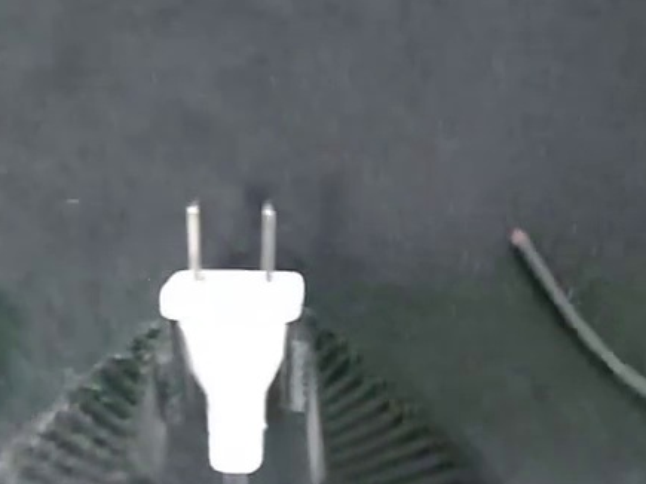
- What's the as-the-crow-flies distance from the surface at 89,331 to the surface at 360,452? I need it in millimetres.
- Roughly 67 millimetres
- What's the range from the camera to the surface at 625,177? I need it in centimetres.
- Roughly 14.3 centimetres
